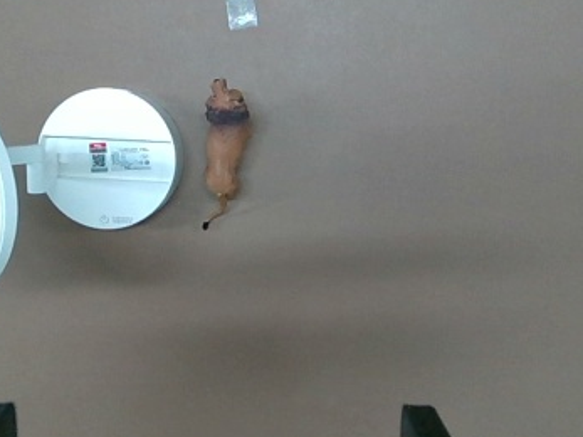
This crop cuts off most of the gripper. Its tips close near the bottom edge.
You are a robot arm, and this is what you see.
**Question:** Along the tool's pointing axis, how far past the tip is the small pale scrap at <242, 10>?
A: 26.3 inches
B: 16.0 inches
**Answer:** B

**Question:** What horizontal-and-vertical displacement aligns the gripper with the small pale scrap at <242, 10>?
A: 0.1 inches right and 6.5 inches up
B: 0.1 inches right and 6.5 inches down
**Answer:** A

